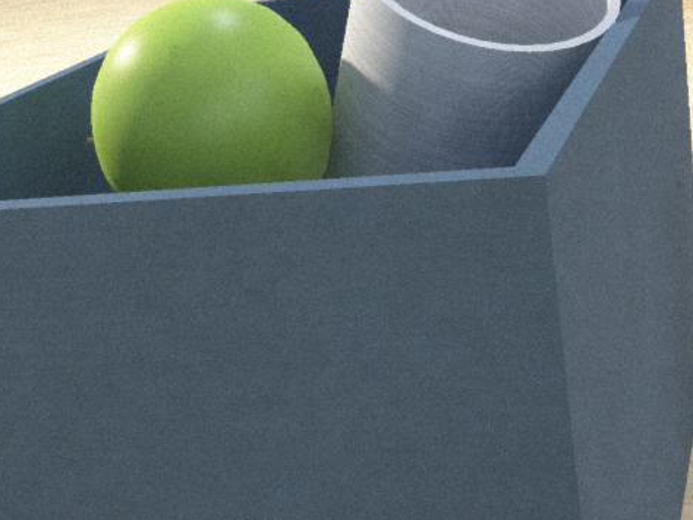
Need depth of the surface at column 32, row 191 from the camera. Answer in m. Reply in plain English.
Estimated at 0.433 m.
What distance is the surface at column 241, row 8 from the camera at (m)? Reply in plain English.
Close to 0.399 m.
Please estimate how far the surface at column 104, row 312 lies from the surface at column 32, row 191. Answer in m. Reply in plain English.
Around 0.159 m, point to point.
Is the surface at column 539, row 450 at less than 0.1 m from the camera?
No.
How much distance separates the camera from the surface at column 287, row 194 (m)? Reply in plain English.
About 0.263 m.
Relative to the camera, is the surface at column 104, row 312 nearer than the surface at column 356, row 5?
Yes.
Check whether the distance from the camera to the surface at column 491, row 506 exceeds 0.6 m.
No.
